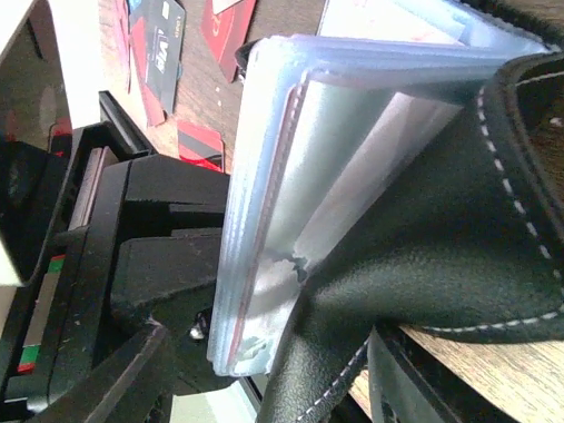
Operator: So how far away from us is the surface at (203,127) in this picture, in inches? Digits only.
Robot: 11.2
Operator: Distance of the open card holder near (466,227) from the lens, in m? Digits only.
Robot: 0.072
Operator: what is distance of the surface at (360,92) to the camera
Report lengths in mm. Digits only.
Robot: 71
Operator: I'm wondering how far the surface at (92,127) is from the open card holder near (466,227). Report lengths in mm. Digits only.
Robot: 121
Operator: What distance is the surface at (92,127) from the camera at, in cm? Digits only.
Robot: 14.2
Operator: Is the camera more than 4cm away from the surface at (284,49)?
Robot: Yes
